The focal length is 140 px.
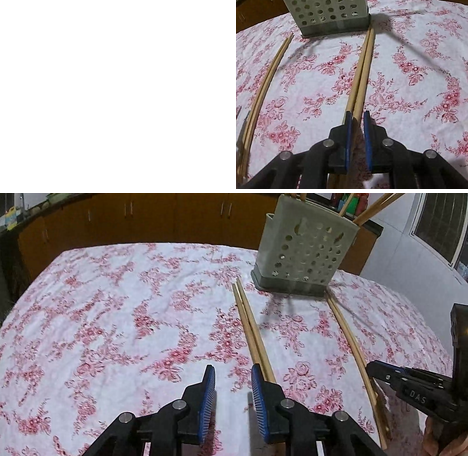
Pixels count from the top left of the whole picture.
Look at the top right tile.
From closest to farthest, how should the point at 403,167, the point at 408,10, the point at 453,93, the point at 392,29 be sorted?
the point at 403,167 < the point at 453,93 < the point at 392,29 < the point at 408,10

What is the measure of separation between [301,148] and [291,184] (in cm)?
8.0

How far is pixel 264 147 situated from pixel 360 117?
12.3cm

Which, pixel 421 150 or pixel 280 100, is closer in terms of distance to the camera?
pixel 421 150

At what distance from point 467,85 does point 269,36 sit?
40.3 centimetres

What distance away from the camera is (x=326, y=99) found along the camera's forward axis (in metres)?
0.157

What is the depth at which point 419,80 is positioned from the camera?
0.475 feet

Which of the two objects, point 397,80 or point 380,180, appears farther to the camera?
point 397,80

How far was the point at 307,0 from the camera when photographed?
17.0cm

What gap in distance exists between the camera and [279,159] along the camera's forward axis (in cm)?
6.5

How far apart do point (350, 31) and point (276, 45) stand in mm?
160

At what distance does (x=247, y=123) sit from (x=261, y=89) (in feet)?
0.186

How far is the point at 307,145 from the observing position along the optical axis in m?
0.133

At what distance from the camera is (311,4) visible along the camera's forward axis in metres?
0.178

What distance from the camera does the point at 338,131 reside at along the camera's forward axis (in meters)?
0.095

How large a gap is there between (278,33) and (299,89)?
0.691 ft

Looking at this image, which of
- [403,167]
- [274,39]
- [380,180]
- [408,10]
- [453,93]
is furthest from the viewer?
[274,39]

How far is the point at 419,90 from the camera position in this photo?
13.8 centimetres

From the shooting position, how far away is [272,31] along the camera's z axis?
30.1 centimetres

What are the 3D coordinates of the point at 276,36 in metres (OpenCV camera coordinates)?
(-0.176, -0.128, 0.273)

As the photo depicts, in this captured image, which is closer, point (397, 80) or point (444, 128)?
point (444, 128)

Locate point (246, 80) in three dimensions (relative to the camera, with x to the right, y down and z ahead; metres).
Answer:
(-0.204, -0.021, 0.215)

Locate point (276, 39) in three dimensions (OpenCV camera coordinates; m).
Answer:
(-0.172, -0.118, 0.267)
